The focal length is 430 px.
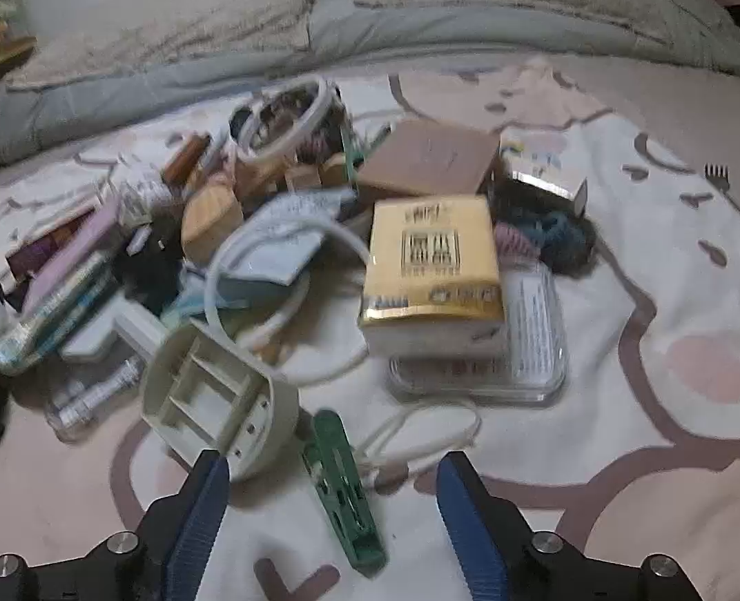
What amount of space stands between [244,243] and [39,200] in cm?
46.8

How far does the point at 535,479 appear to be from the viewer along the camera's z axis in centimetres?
13.4

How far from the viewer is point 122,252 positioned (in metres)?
0.217

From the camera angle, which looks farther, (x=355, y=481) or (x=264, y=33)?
(x=264, y=33)

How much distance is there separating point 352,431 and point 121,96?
856 mm

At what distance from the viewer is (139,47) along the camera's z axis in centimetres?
68.0

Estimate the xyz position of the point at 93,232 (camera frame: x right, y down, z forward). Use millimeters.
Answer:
(-169, -47, 223)

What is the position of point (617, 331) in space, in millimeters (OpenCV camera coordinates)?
(117, 11, 178)

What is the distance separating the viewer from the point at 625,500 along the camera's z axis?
0.388ft

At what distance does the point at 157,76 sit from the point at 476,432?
86.7cm

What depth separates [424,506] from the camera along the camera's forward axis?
5.24 inches

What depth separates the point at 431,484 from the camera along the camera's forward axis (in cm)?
13.9

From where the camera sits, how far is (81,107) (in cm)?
67.2

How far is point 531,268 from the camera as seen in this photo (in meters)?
0.195

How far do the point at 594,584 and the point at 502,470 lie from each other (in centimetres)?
7.8

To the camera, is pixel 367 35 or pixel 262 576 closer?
pixel 262 576

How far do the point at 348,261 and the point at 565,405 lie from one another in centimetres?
12.8

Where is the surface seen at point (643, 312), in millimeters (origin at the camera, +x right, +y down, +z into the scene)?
(139, 2, 184)

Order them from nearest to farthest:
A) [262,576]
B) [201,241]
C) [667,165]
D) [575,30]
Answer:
[262,576], [201,241], [667,165], [575,30]

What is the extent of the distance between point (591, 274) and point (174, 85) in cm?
80.5

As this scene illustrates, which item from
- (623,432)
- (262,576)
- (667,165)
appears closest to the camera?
(262,576)

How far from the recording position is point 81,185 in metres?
0.437

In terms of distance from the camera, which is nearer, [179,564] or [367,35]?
[179,564]
